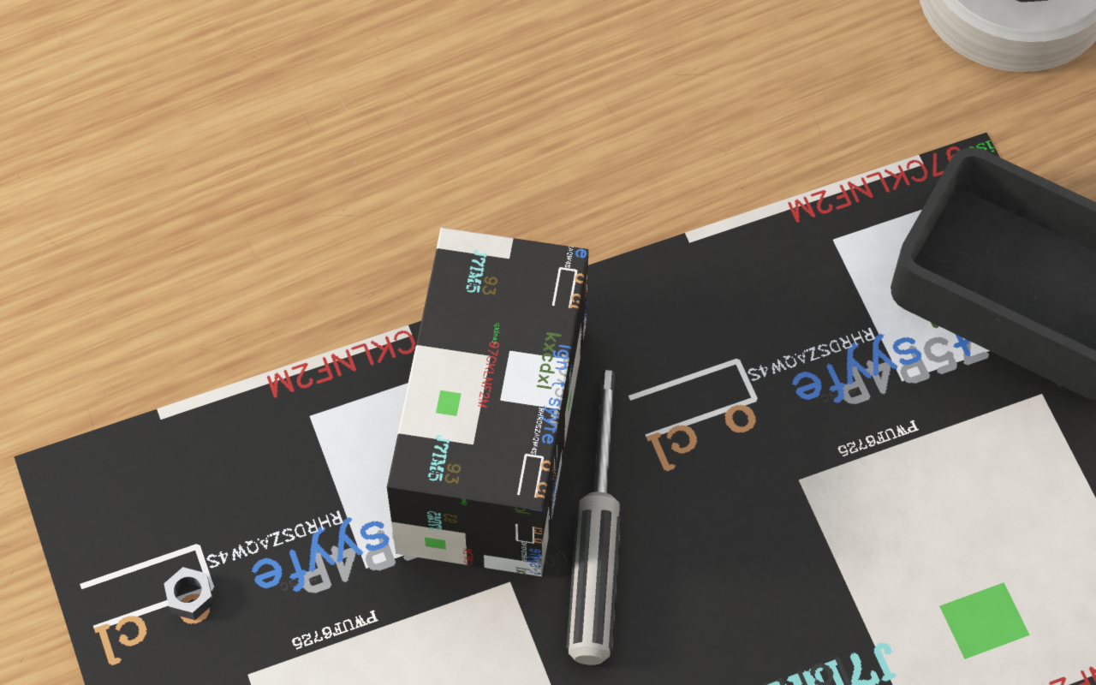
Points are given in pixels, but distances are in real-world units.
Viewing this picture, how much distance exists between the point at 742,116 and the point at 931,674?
0.977ft

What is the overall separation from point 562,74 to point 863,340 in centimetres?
20.5

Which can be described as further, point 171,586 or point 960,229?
point 960,229

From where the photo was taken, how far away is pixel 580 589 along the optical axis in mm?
1108

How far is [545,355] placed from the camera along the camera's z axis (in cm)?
109.2

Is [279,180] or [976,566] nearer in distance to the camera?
[976,566]

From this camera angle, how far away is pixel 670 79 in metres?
1.248

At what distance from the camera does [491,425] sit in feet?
3.533

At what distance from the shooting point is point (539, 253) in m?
1.114

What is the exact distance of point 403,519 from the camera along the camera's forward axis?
3.591ft

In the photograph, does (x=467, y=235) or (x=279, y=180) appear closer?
(x=467, y=235)

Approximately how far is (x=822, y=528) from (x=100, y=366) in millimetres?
344

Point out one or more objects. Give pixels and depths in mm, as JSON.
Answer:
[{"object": "screwdriver", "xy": [596, 552], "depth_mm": 1115}]

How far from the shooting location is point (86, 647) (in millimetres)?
1114

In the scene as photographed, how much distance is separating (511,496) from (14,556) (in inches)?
9.40

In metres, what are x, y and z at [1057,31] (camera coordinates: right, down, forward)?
(0.248, -0.152, 1.222)

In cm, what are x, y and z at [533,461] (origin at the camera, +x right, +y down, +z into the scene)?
(-0.6, 5.1, 106.9)

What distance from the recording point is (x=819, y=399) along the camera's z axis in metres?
1.170
